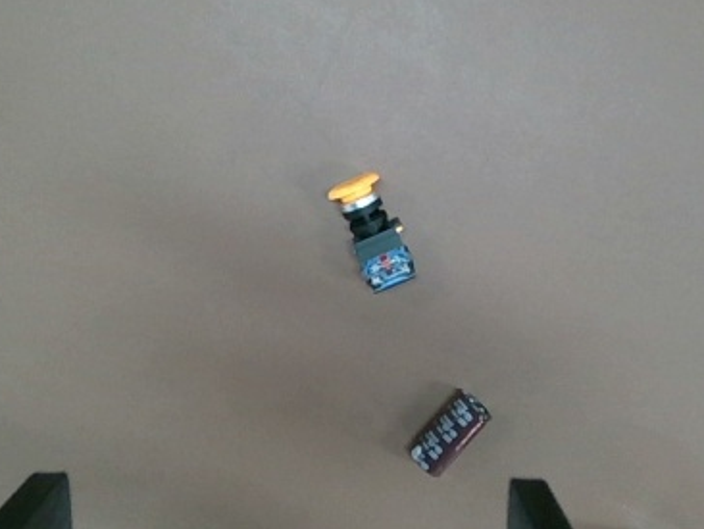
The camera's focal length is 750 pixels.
depth to the small dark component at pixel column 451, row 429 ... 551mm
distant one of pixel column 56, row 491, pixel column 476, row 154 ... Pixel column 476, row 154
the orange-capped button at pixel column 374, row 235 depth value ... 523mm
pixel column 624, row 279 observed depth ... 554mm
pixel column 395, row 224 range from camera ... 526mm
camera depth of pixel column 270, row 135 ... 536mm
Distance (the small dark component at pixel column 451, row 429, the orange-capped button at pixel column 374, row 235) ... 155mm
pixel column 354, row 85 ↔ pixel column 56, row 491 distance ... 424mm
